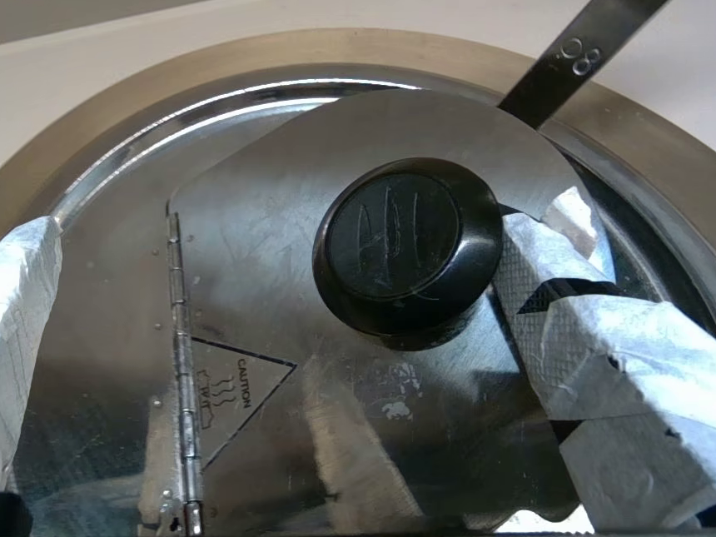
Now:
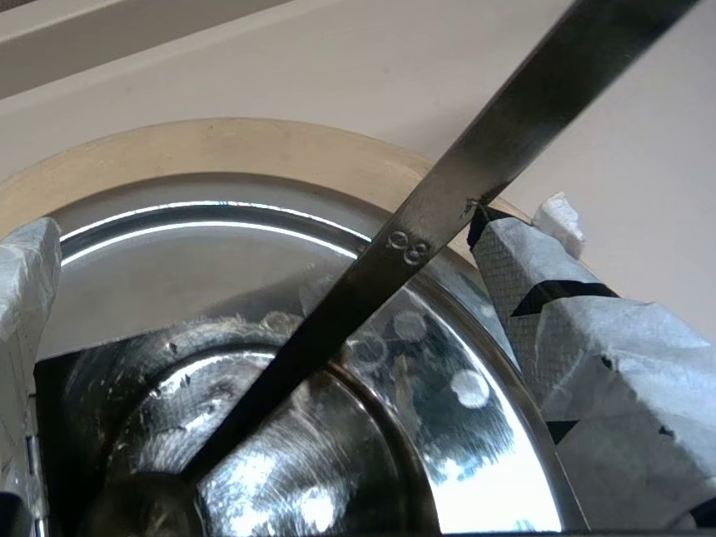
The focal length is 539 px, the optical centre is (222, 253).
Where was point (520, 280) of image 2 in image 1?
on the gripper
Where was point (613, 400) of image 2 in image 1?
on the gripper
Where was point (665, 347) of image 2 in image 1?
on the gripper
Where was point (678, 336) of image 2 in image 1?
on the gripper
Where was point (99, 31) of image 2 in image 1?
out of view
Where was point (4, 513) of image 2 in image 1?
on the gripper
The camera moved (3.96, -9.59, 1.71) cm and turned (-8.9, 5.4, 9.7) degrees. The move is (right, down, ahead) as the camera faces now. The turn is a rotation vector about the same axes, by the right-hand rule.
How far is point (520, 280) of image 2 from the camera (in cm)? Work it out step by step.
Same point in image 1: it moves with the camera, so can't triangulate
Depth ≈ 9.8 cm
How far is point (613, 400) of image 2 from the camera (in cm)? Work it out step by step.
Same point in image 1: it moves with the camera, so can't triangulate
Depth ≈ 7.5 cm
